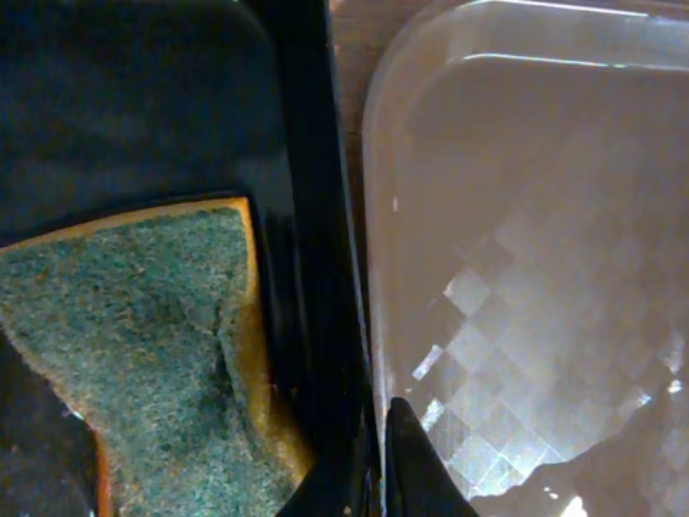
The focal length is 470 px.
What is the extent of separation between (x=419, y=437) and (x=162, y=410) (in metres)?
0.072

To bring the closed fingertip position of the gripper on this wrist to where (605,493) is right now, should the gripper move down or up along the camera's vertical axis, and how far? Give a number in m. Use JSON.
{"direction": "down", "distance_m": 0.047}

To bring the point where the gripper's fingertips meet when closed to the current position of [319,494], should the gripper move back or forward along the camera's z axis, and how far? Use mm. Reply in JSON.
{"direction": "back", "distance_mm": 34}

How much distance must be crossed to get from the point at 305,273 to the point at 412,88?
65 millimetres

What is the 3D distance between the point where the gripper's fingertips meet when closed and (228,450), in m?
0.045

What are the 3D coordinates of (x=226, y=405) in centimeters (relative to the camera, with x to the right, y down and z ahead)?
(-2.9, 3.7, 11.9)

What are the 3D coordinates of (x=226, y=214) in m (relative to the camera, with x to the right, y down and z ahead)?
(-0.029, -0.011, 0.120)

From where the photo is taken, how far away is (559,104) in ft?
0.494

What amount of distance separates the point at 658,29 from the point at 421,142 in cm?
9.2

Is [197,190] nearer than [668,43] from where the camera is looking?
Yes

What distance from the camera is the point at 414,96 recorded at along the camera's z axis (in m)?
0.140

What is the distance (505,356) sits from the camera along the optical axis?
14.6cm

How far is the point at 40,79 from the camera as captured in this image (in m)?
0.117

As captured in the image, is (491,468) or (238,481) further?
(491,468)

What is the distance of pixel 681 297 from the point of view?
0.159 metres

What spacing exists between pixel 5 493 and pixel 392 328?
10.5cm

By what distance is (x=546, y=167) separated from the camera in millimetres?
150

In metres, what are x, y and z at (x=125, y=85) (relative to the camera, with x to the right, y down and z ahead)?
(-0.054, -0.043, 0.121)

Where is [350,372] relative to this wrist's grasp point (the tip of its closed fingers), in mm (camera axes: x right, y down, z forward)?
(-5, -5, 23)

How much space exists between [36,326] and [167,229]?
3.8 centimetres

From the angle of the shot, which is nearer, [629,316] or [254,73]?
[254,73]

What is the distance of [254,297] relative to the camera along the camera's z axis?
0.121 metres

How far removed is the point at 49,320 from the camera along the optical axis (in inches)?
4.56

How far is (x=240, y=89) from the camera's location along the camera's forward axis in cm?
12.7
